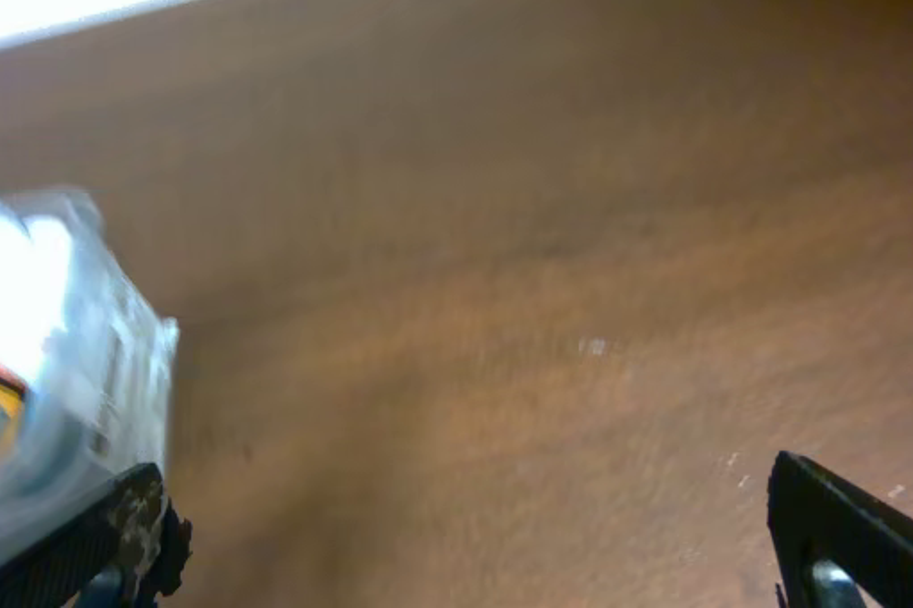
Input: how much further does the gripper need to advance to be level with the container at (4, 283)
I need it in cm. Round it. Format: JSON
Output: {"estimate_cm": 12}
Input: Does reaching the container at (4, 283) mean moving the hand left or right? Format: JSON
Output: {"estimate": "left"}
